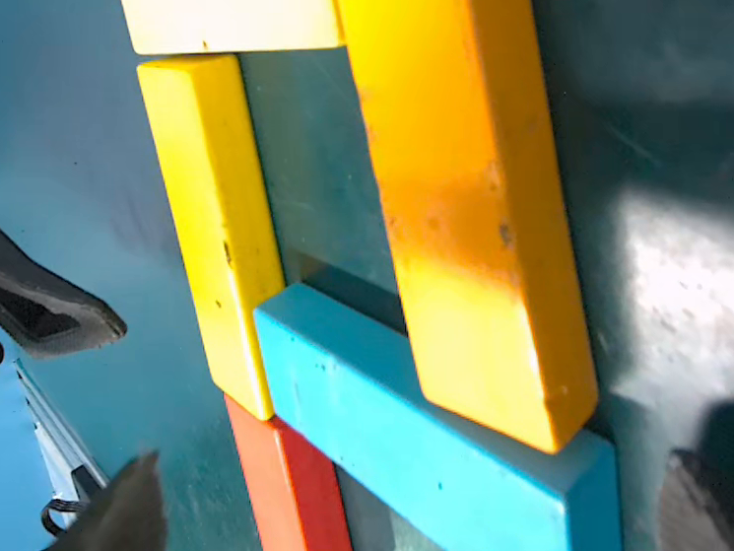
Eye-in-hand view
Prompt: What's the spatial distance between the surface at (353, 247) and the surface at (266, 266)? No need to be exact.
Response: I'd say 3 centimeters.

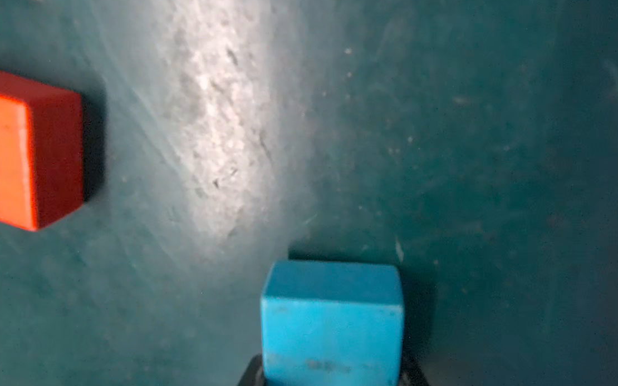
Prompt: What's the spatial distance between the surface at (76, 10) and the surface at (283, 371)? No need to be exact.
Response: I'd say 9 centimeters.

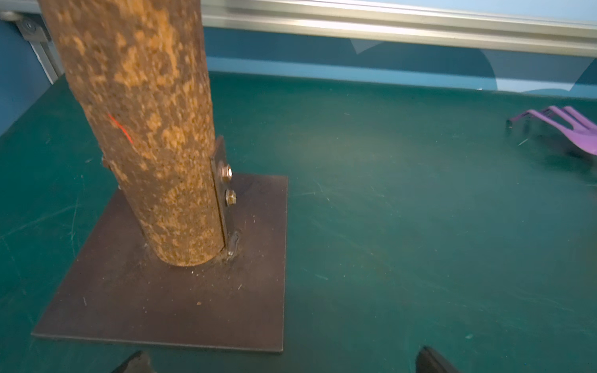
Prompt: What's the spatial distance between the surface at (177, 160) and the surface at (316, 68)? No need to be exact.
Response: I'd say 33 centimeters.

